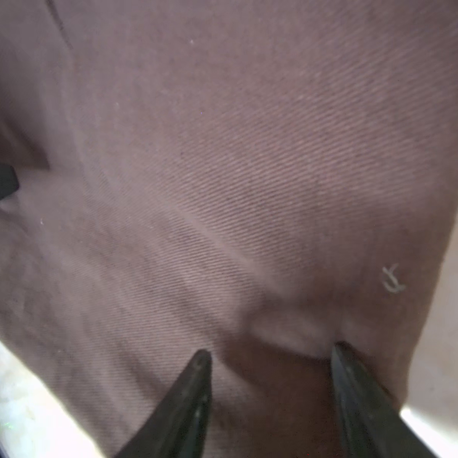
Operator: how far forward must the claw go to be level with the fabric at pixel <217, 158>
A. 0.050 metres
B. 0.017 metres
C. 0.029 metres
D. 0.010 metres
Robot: C.
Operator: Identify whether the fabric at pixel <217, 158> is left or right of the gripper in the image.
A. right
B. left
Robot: B.
